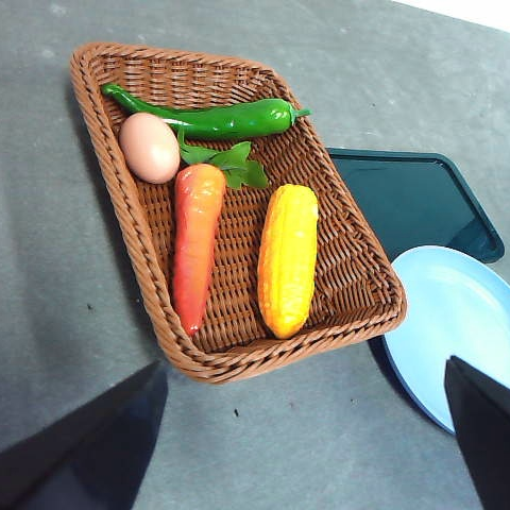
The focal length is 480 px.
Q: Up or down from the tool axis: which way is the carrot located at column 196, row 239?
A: To aim directly at the carrot located at column 196, row 239, the end effector must shift, in its own frame, down.
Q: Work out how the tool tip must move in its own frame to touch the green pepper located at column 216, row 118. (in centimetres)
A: The fingertips will meet the green pepper located at column 216, row 118 after a gripper-frame move of 8.3 centimetres left, 3.5 centimetres up and 34.2 centimetres forward.
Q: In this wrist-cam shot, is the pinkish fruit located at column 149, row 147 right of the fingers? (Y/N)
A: N
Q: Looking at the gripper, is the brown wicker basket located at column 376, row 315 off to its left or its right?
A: Looks like right.
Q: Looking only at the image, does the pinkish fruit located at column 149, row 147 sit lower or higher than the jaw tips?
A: The pinkish fruit located at column 149, row 147 is higher in the image.
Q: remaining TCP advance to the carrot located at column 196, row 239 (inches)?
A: Close to 9.0 inches.
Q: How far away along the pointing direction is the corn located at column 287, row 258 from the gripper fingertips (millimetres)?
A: Still 235 millimetres.
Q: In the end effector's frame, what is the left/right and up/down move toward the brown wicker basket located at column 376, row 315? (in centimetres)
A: Move the gripper 5.1 centimetres right and 9.8 centimetres down.
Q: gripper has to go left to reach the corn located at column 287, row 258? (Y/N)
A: Y
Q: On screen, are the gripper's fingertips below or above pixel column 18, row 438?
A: The gripper's fingertips appear above pixel column 18, row 438 in the camera image.
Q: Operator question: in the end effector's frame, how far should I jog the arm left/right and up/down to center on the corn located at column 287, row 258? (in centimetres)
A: To line the gripper up with the corn located at column 287, row 258 in its own frame, it should move 1.6 centimetres left and 5.8 centimetres down.
